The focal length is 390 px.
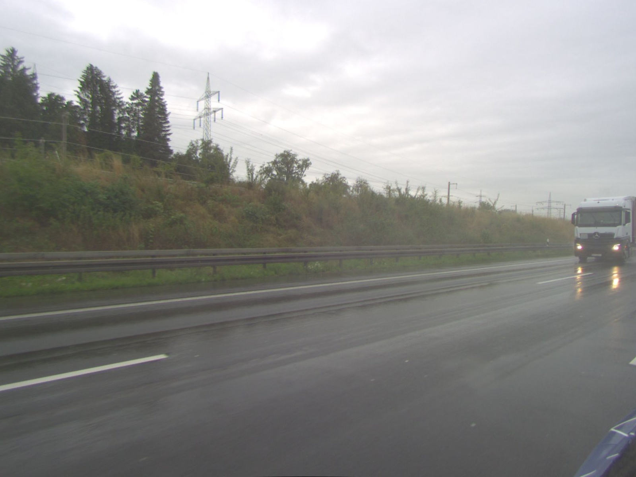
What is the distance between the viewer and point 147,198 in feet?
58.2

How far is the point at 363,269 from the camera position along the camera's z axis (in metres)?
17.4

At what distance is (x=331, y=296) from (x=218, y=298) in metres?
2.53

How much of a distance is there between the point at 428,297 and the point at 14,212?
45.8ft

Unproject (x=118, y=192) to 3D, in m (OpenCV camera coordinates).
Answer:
(-7.90, -1.76, 15.38)

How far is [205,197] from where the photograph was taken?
64.7ft

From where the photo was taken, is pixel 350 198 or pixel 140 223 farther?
pixel 350 198

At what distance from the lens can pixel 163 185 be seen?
1802 cm

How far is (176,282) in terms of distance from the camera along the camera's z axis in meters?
11.5

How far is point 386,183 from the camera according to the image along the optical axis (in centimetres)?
3272

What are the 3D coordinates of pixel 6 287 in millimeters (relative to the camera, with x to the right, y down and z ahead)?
(-7279, 1105, 9048)

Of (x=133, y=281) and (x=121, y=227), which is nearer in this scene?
(x=133, y=281)

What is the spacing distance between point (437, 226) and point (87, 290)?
24294mm

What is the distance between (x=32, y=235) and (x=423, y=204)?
27429 millimetres

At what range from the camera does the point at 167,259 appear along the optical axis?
11692 millimetres

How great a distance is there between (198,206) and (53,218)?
5.66 meters

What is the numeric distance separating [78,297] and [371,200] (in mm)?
21685

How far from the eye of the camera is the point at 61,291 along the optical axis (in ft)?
31.2

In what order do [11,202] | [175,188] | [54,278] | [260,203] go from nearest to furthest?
1. [54,278]
2. [11,202]
3. [175,188]
4. [260,203]

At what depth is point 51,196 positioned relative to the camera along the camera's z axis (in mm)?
13643

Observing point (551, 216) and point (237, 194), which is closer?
point (237, 194)

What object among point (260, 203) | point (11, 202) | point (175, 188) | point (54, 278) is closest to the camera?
point (54, 278)

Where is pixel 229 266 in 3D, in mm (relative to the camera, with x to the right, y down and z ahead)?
(-3104, 941, 13723)
